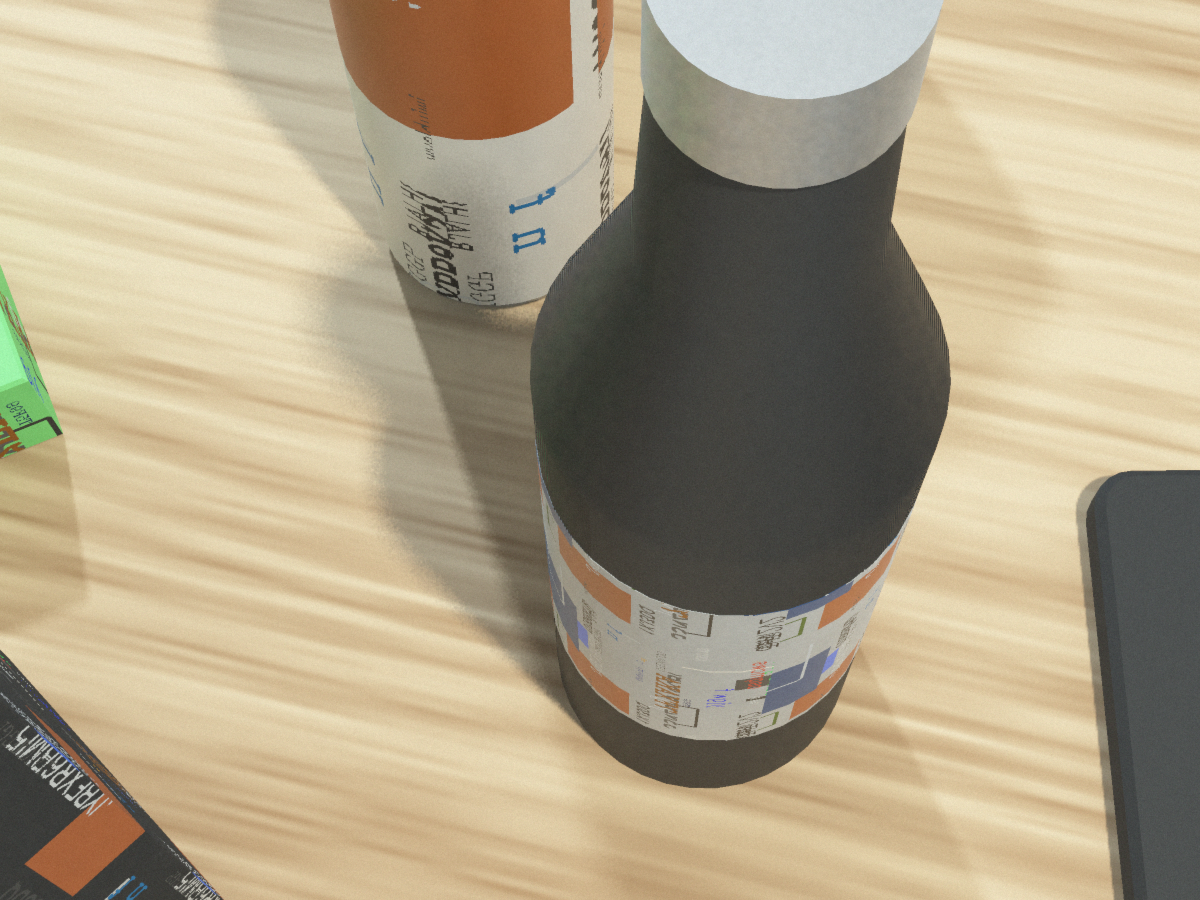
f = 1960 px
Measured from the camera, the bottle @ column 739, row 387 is 24.3 cm away.
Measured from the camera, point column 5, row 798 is 26.1 cm away.
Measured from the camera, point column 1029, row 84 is 45.9 cm away.
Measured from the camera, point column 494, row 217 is 39.6 cm away.
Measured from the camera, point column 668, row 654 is 31.3 cm away.
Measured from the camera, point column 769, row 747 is 37.3 cm away.
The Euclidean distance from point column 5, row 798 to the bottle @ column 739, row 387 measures 11.2 cm.
